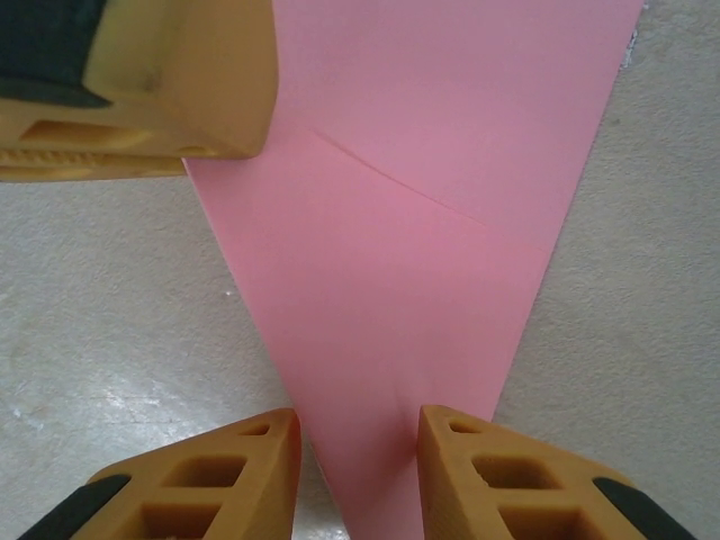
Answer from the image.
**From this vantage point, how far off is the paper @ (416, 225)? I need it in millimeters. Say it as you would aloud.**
One hundred eight millimetres

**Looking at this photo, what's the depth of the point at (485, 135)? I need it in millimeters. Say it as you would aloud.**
One hundred nine millimetres

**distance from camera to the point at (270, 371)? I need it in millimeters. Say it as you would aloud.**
One hundred ten millimetres

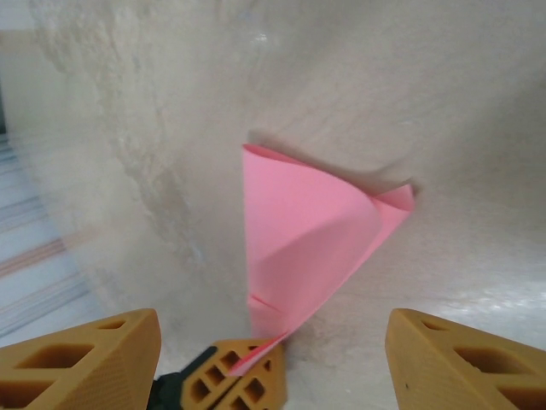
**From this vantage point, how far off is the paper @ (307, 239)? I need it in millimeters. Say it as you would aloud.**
One hundred sixty-eight millimetres

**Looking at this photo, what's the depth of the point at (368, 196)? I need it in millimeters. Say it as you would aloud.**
One hundred thirty-three millimetres

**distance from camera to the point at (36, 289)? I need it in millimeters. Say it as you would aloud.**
Six hundred sixty-six millimetres

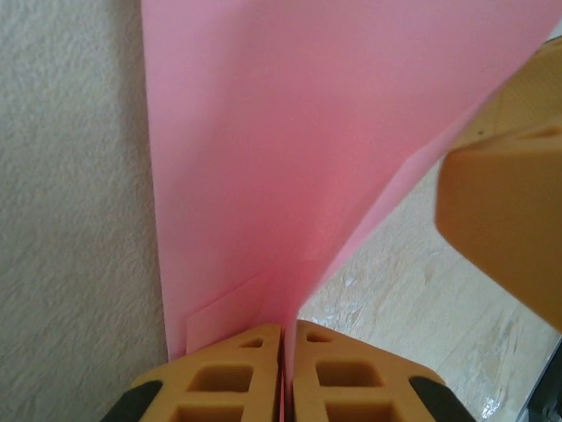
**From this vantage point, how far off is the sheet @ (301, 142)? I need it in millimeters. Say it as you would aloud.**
Eighty-five millimetres

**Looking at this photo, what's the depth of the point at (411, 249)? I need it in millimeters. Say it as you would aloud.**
One hundred thirty-one millimetres

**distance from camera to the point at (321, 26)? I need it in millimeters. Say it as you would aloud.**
Eighty-one millimetres

